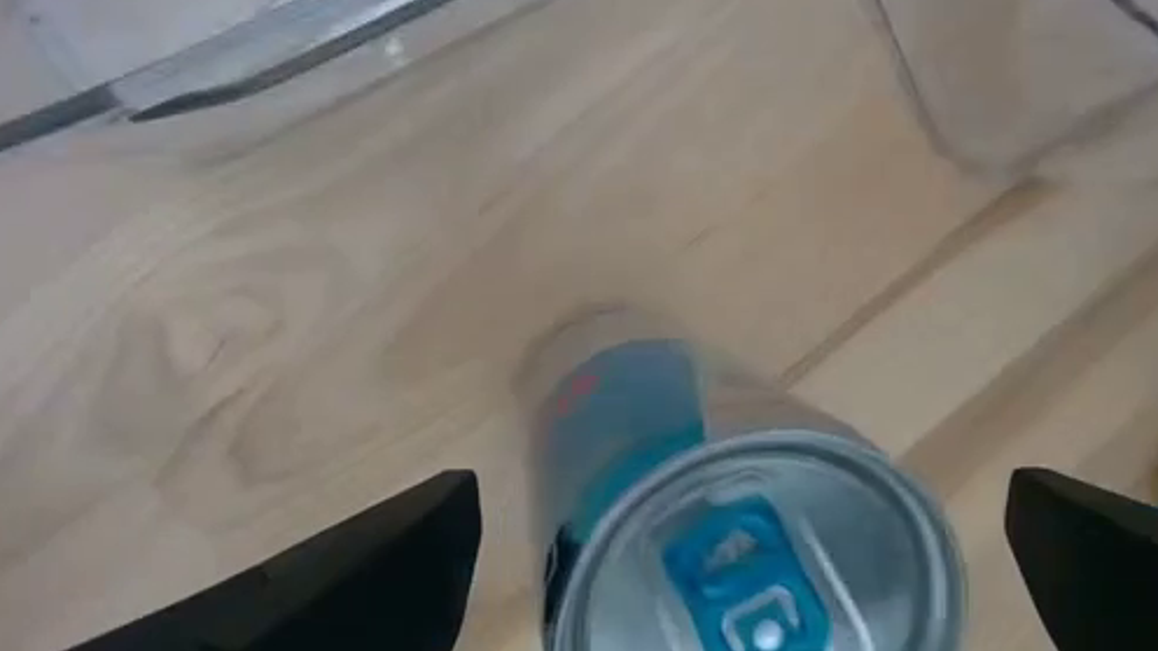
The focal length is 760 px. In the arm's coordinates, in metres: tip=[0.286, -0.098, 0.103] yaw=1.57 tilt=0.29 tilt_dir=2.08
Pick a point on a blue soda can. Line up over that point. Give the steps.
Blue soda can: pixel (755, 596)
Where the gripper would land: (741, 506)
Offset right in the image ≈ -0.005 m
Offset up in the image ≈ -0.003 m
Image right, in the arm's axes = (cos(yaw), sin(yaw)) = (cos(1.57), sin(1.57)) = (0.001, 1.000)
Image up, in the arm's axes = (-sin(yaw), cos(yaw)) = (-1.000, 0.001)
Move = offset right × image right + offset up × image up = -0.005 × (0.001, 1.000) + (-0.003) × (-1.000, 0.001) = (0.003, -0.005) m
Goal = tip + move = (0.286, -0.098) + (0.003, -0.005) = (0.289, -0.103) m
Distance to move = √(0.003² + (-0.005)²) = 0.006 m
Lined up to begin with (within 0.02 m)? 0.006 < 0.02, so yes
